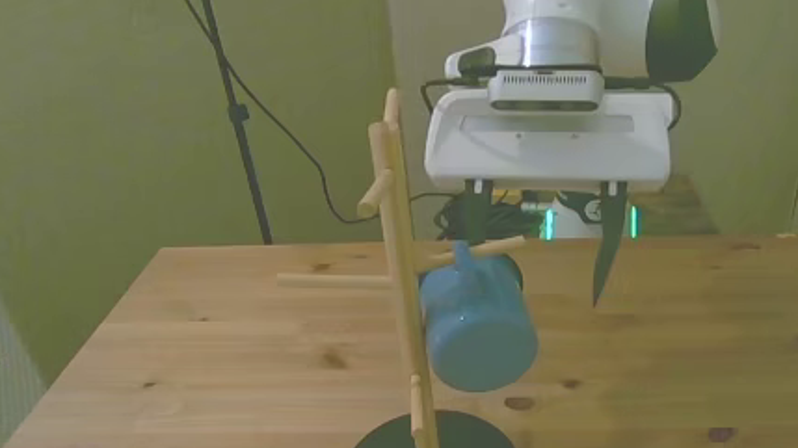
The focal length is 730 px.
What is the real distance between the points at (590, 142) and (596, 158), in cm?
1.5
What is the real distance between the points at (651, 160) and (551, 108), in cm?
9.2
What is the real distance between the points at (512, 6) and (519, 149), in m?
0.126
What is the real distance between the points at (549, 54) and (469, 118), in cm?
8.2
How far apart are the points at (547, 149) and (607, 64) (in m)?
0.140
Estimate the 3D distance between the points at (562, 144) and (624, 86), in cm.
7.7
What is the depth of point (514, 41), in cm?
58.9
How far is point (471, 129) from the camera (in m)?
0.602
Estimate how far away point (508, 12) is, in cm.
62.1
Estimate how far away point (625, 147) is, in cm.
58.4
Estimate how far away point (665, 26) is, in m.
0.638
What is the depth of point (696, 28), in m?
0.638
